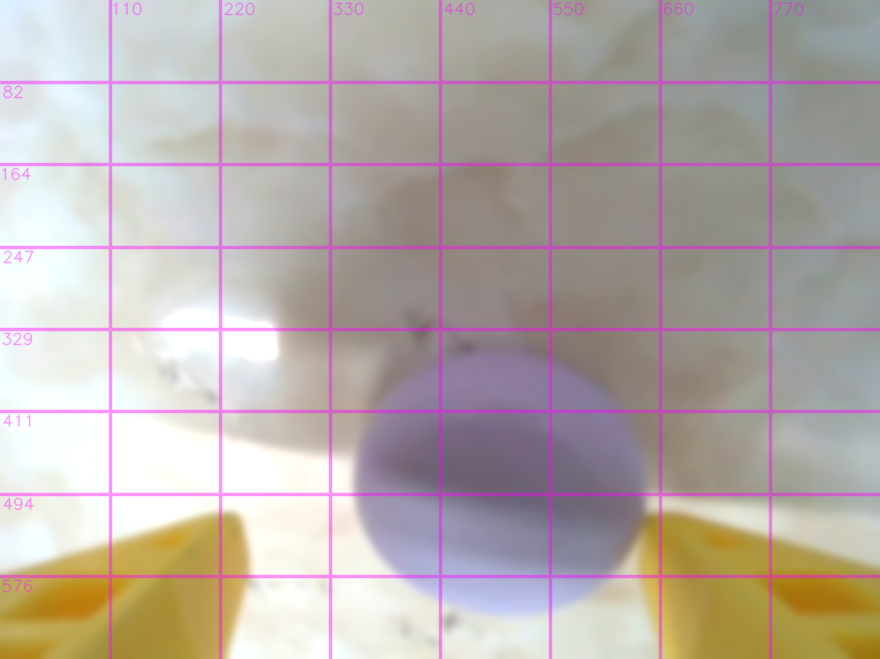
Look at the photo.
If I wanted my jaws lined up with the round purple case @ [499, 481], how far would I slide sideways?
Right 0.9 cm.
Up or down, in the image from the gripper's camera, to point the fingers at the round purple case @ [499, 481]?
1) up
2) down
1
